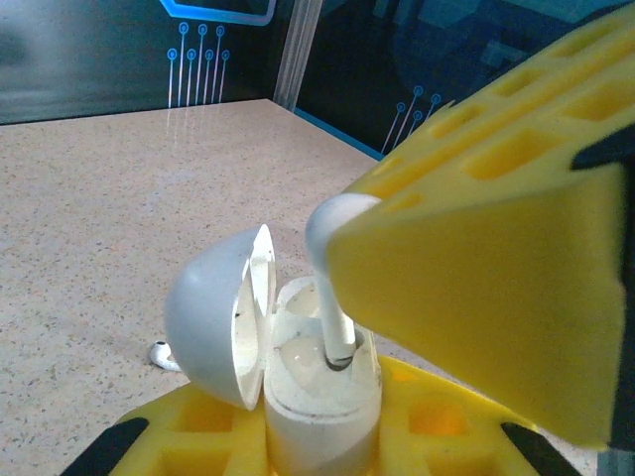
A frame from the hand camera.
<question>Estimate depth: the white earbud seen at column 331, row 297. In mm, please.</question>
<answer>The camera is 66 mm from the white earbud seen at column 331, row 297.</answer>
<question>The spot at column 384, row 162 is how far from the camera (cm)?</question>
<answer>7.4 cm.</answer>
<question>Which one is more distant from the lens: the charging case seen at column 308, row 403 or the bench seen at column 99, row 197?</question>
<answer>The bench is farther.</answer>
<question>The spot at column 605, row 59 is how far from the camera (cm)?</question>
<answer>About 5.4 cm.</answer>
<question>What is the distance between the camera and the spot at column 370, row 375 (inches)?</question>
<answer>That's 2.5 in.</answer>
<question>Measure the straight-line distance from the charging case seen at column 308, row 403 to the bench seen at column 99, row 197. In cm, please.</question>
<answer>~42.9 cm</answer>
